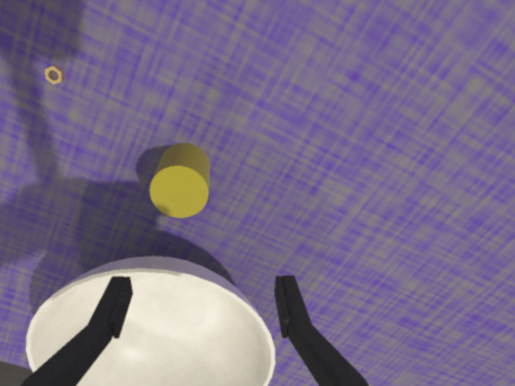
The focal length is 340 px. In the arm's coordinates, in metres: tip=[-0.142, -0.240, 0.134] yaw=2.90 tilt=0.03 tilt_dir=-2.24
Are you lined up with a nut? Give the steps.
Nut: pixel (51, 77)
Where the gripper would land: (209, 184)
Error right in the image ≈ -0.096 m
Error up in the image ≈ 0.077 m
Image right, in the arm's axes = (cos(yaw), sin(yaw)) = (cos(2.90), sin(2.90)) = (-0.971, 0.239)
Image up, in the arm's axes = (-sin(yaw), cos(yaw)) = (-0.239, -0.971)
Move = error right × image right + error up × image up = -0.096 × (-0.971, 0.239) + 0.077 × (-0.239, -0.971) = (0.075, -0.098) m
New position = tip + move = (-0.142, -0.240) + (0.075, -0.098) = (-0.067, -0.338) m
Distance to move = √(0.075² + (-0.098)²) = 0.123 m
Lined up (within 0.02 m)? 0.123 ≥ 0.02, so no
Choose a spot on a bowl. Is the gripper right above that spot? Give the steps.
Bowl: pixel (162, 347)
Where the gripper would land: (209, 184)
Error right in the image ≈ -0.048 m
Error up in the image ≈ -0.166 m
Image right, in the arm's axes = (cos(yaw), sin(yaw)) = (cos(2.90), sin(2.90)) = (-0.971, 0.239)
Image up, in the arm's axes = (-sin(yaw), cos(yaw)) = (-0.239, -0.971)
Move = error right × image right + error up × image up = -0.048 × (-0.971, 0.239) + (-0.166) × (-0.239, -0.971) = (0.086, 0.150) m
New position = tip + move = (-0.142, -0.240) + (0.086, 0.150) = (-0.056, -0.090) m
Distance to move = √(0.086² + 0.150²) = 0.173 m
Lined up (within 0.02 m)? 0.173 ≥ 0.02, so no
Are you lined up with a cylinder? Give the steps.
Cylinder: pixel (181, 181)
Where the gripper would land: (209, 184)
Error right in the image ≈ -0.015 m
Error up in the image ≈ 0.022 m
Image right, in the arm's axes = (cos(yaw), sin(yaw)) = (cos(2.90), sin(2.90)) = (-0.971, 0.239)
Image up, in the arm's axes = (-sin(yaw), cos(yaw)) = (-0.239, -0.971)
Move = error right × image right + error up × image up = -0.015 × (-0.971, 0.239) + 0.022 × (-0.239, -0.971) = (0.009, -0.025) m
New position = tip + move = (-0.142, -0.240) + (0.009, -0.025) = (-0.133, -0.265) m
Distance to move = √(0.009² + (-0.025)²) = 0.027 m
Lined up (within 0.02 m)? 0.027 ≥ 0.02, so no
